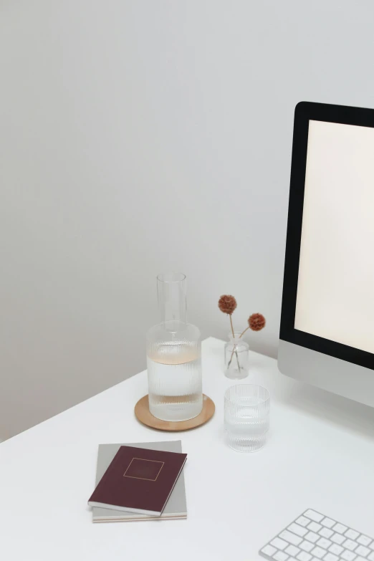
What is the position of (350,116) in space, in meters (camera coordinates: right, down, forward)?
(0.20, -0.20, 0.79)

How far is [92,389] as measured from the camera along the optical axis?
1.60m

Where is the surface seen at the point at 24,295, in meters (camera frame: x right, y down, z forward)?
(-0.43, 0.04, 1.68)

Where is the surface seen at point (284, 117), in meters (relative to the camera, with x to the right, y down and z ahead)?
(0.16, -0.27, 1.05)

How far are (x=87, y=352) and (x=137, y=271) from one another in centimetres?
30

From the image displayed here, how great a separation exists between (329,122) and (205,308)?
0.56 m

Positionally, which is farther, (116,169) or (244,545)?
(116,169)

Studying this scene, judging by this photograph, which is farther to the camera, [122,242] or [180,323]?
[122,242]

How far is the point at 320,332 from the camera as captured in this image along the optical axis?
0.91 meters

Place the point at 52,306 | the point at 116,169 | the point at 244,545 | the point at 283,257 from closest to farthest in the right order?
the point at 244,545, the point at 283,257, the point at 116,169, the point at 52,306

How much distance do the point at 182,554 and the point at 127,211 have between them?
0.80 meters

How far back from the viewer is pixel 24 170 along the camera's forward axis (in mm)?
1554

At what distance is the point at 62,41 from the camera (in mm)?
1354

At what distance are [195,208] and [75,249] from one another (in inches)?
15.4

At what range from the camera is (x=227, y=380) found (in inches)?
43.1

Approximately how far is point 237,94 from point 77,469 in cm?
67

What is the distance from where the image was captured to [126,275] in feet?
4.65

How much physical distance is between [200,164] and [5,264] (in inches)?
29.2

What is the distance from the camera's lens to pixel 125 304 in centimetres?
144

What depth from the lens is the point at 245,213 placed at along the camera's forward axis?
3.82ft

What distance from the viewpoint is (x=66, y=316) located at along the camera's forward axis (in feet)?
5.23

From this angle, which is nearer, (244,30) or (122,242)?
(244,30)

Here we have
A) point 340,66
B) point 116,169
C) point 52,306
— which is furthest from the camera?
point 52,306
